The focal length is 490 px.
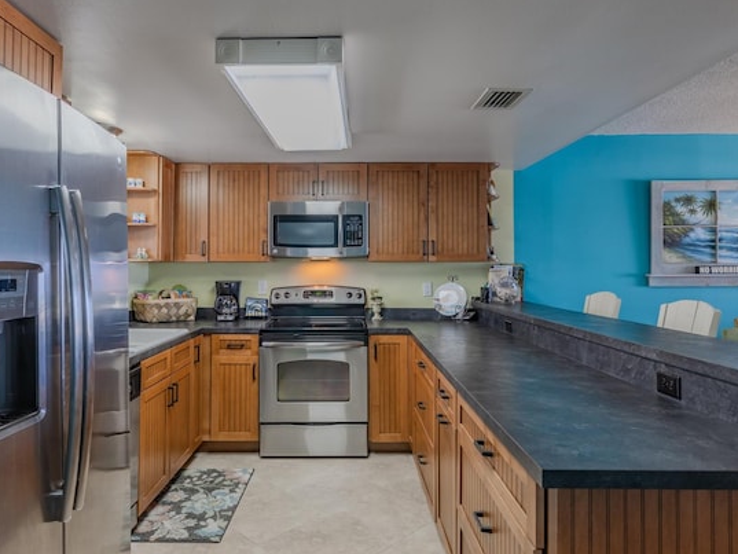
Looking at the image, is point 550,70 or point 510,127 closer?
point 550,70

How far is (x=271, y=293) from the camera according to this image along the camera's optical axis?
13.1 ft

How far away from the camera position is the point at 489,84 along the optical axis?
7.42 ft

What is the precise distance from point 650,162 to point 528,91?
8.68ft

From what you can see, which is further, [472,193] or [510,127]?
[472,193]

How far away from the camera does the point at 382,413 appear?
3.54 metres

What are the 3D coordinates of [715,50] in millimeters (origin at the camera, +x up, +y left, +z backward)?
(880, -1342, -1919)

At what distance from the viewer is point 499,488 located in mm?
1299

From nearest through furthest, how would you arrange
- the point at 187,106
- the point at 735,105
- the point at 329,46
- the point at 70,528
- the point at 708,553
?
the point at 708,553
the point at 70,528
the point at 329,46
the point at 187,106
the point at 735,105

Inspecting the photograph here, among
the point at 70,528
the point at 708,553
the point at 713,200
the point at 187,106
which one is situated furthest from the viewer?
the point at 713,200

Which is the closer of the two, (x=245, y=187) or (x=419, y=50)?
(x=419, y=50)

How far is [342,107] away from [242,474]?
7.76 ft

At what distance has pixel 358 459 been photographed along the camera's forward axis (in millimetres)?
3423

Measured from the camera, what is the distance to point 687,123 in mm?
4013

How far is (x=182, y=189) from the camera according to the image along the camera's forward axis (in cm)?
384

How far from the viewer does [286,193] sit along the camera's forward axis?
384 cm

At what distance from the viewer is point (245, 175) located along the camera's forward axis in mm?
3854

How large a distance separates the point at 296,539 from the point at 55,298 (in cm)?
176

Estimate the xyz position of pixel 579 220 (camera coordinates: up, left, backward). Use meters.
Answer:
(0.49, -1.84, -4.31)

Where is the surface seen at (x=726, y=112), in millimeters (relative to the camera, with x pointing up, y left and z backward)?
(1241, -2684, -3722)

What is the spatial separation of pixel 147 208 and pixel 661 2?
3.32 metres

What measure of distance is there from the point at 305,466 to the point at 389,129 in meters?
2.27

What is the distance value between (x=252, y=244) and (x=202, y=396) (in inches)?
47.8
